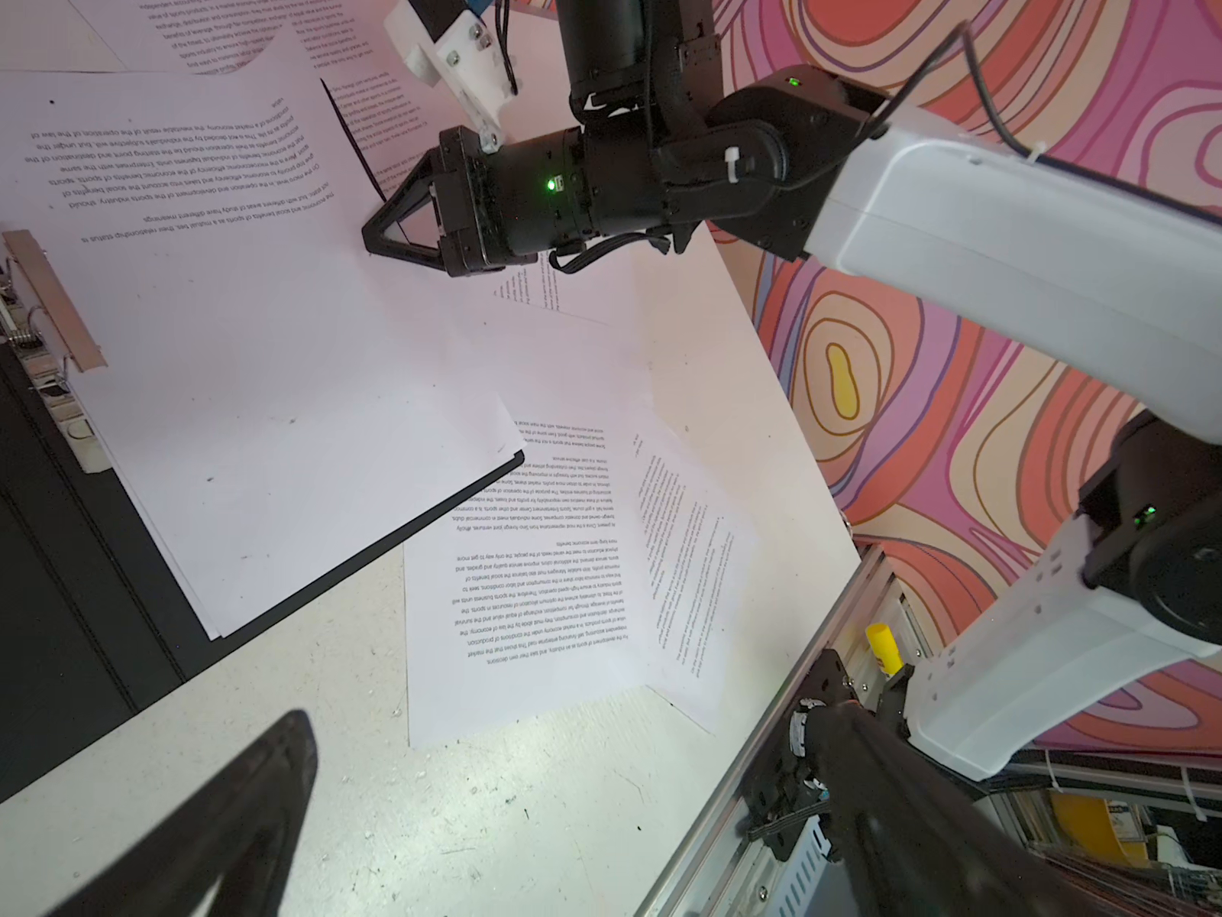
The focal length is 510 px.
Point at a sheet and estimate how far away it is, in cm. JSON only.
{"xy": [288, 406], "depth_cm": 30.6}
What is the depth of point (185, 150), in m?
0.31
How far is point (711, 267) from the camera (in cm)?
63.1
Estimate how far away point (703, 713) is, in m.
0.43
